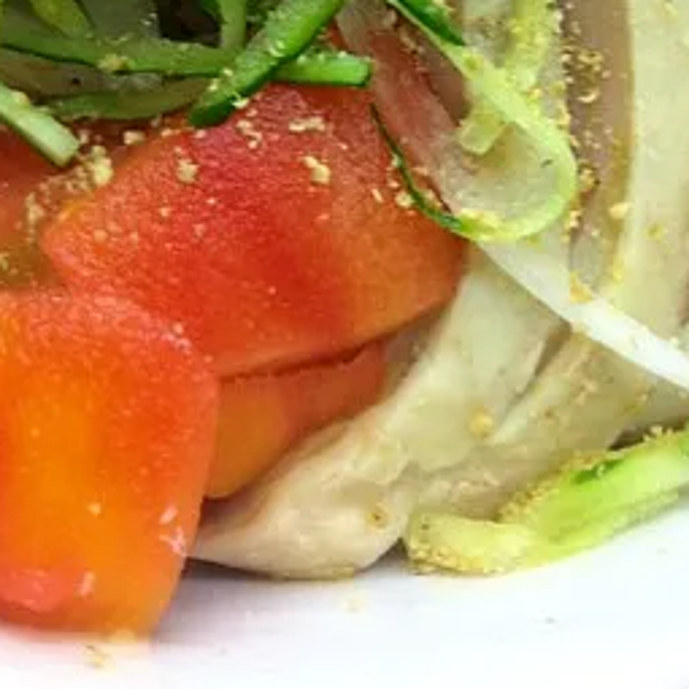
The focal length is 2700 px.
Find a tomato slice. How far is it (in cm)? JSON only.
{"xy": [263, 231], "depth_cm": 25.8}
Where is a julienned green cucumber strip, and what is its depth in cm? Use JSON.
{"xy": [106, 49], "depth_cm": 27.0}
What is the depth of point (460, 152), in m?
0.264
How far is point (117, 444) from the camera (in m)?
0.250
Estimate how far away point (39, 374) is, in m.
0.251
